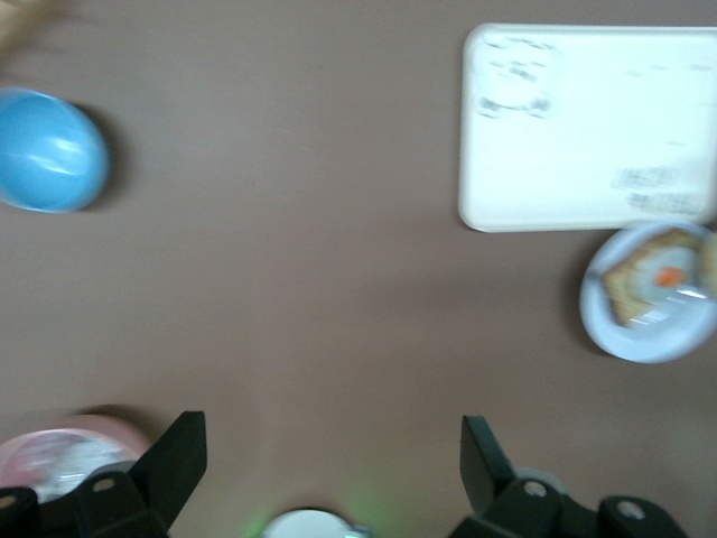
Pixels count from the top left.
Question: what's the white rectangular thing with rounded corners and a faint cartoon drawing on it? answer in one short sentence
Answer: it looks like a white tray.

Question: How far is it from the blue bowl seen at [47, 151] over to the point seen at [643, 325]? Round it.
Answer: About 86cm, straight-line.

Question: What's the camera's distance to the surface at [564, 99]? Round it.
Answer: Approximately 59cm.

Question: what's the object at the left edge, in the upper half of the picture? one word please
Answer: bowl

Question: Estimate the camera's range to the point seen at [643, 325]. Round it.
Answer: Estimated at 66cm.

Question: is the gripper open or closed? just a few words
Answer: it's open

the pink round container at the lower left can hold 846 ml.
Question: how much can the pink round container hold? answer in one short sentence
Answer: it can hold 846 ml.

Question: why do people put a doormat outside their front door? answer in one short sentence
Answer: so people can wipe dirt off their shoes before coming in.

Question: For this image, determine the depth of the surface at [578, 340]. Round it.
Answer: The camera is 68cm from the surface at [578, 340].

